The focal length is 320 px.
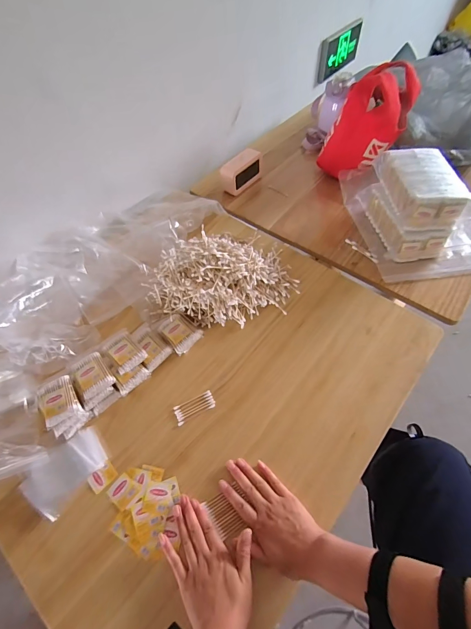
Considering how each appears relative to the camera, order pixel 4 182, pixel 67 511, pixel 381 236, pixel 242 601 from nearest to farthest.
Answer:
pixel 242 601
pixel 67 511
pixel 4 182
pixel 381 236

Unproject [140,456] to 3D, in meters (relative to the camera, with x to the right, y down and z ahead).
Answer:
(-0.164, 0.244, 0.558)

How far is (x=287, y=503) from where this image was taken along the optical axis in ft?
1.582

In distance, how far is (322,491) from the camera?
0.509 meters

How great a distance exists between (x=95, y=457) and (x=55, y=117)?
2.200ft

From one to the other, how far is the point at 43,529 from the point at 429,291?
0.862 m

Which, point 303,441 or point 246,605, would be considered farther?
point 303,441

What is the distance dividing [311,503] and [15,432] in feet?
1.724

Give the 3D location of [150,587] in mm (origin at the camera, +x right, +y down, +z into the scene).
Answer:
(-121, 389, 461)

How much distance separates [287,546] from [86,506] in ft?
1.058

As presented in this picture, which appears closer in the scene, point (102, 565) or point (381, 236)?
point (102, 565)

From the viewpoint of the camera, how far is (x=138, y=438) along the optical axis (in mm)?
572

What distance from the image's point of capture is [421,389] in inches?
44.37

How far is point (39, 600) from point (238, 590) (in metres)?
0.294

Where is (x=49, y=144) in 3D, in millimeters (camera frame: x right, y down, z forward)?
(-393, -357, 680)

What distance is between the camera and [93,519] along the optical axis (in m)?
0.510

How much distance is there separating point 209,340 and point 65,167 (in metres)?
0.501

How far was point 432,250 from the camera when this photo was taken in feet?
2.461

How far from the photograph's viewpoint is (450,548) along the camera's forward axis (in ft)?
1.491

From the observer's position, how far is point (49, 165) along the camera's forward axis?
0.699m

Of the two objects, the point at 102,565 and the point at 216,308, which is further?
the point at 216,308

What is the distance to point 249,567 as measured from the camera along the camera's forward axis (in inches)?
17.20

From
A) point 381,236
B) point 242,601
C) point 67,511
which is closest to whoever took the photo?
point 242,601
